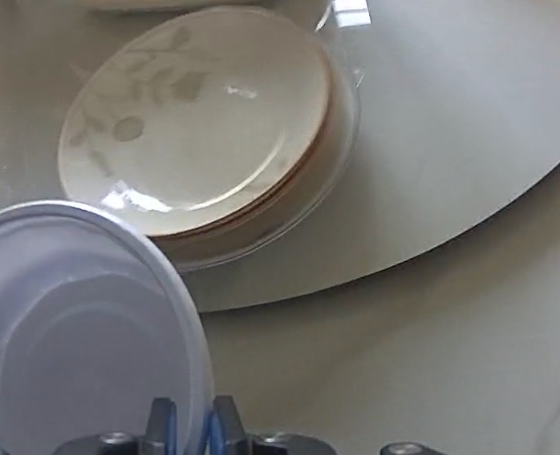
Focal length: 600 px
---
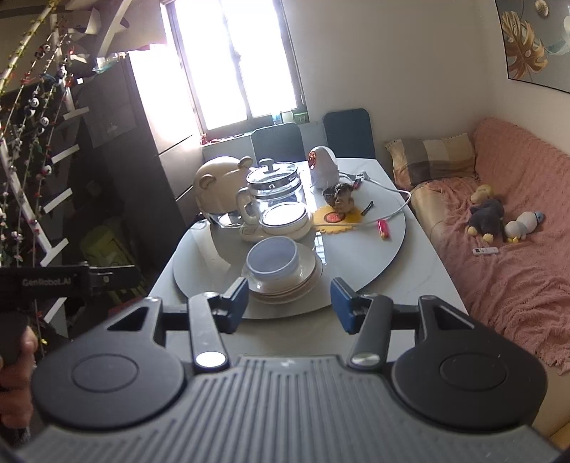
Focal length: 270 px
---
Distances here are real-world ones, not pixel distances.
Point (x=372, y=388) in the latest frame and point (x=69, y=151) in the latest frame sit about 1804 millimetres from each other.
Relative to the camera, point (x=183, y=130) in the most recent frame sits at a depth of 1829 millimetres.
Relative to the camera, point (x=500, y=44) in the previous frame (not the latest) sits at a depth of 399 millimetres.
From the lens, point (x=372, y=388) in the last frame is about 46 millimetres away.
